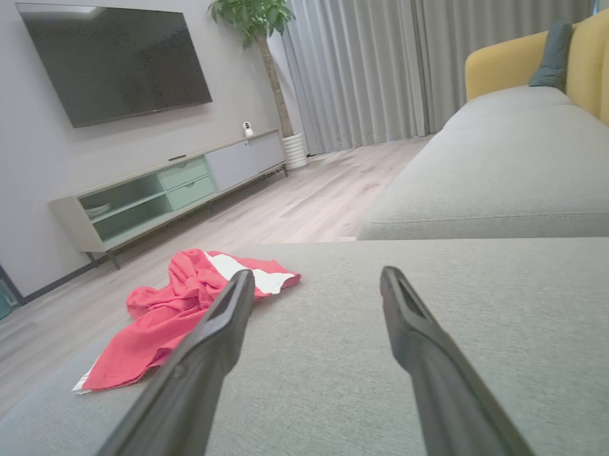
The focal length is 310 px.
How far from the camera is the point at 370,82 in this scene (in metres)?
3.692

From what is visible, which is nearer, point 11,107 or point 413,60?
point 11,107

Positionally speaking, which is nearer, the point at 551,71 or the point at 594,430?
the point at 594,430

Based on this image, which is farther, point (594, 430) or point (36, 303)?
point (36, 303)

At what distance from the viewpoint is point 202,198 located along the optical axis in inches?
98.99

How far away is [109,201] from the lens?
78.96 inches

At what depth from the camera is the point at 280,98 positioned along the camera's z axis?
3.632 meters

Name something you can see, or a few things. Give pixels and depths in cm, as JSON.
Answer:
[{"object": "television", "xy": [110, 60], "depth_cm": 222.9}]

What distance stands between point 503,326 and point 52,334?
5.795 ft

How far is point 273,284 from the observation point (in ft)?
1.264

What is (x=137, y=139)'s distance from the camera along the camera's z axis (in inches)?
96.42

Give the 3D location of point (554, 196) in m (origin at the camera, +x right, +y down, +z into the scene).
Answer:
(0.413, -0.053, 0.500)

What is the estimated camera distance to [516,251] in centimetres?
33.7

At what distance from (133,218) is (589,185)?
2295mm

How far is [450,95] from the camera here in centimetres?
334.4

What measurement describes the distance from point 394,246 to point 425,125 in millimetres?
3529

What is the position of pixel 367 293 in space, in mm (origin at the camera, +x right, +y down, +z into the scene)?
(68, 71, 331)

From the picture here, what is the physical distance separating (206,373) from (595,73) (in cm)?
174.6
